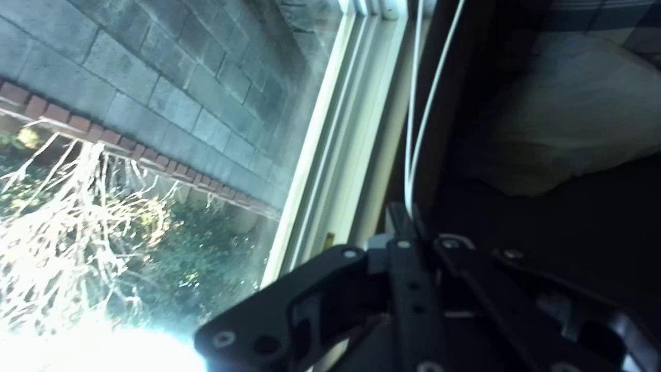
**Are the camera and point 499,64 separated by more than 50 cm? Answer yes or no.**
Yes.

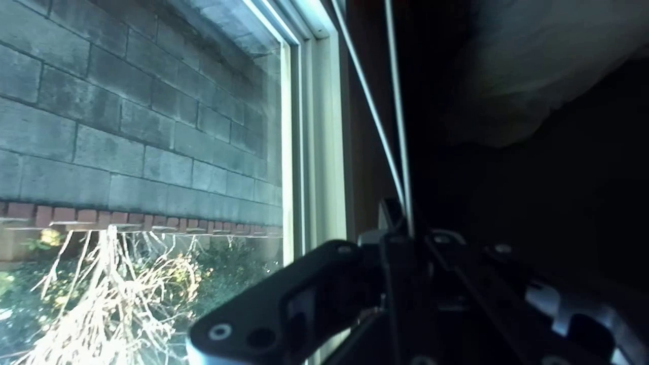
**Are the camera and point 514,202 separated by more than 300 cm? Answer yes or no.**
No.

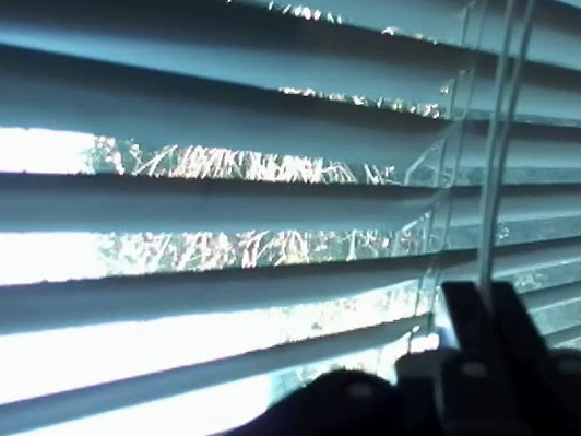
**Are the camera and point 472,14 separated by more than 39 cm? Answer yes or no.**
No.

